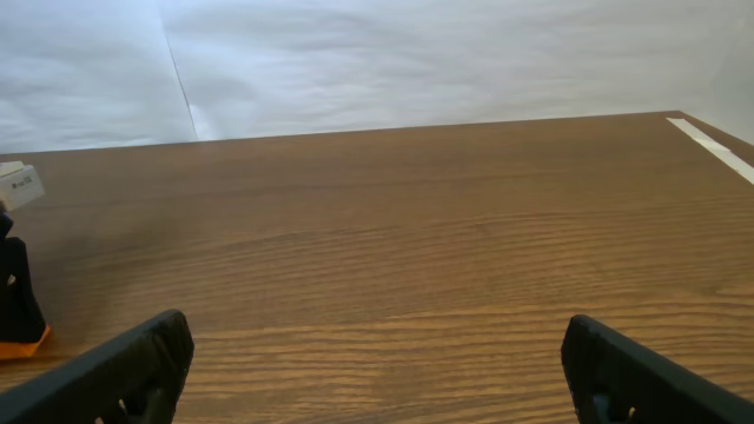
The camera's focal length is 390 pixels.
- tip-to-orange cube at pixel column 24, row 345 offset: 26 centimeters left; 14 centimeters down; 13 centimeters forward
